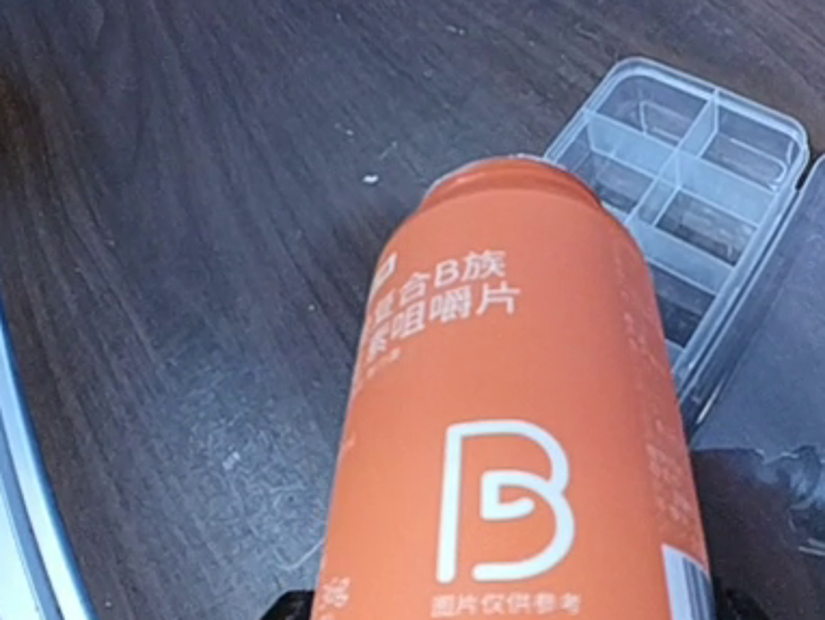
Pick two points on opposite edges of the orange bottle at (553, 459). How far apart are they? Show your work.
Physical size ≈ 4.5 cm
Opposite edges: (340, 459), (687, 459)
Apparent size = 687 − 340 = 347 px
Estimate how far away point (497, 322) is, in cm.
9.6
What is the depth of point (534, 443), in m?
0.08
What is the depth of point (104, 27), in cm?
33.5
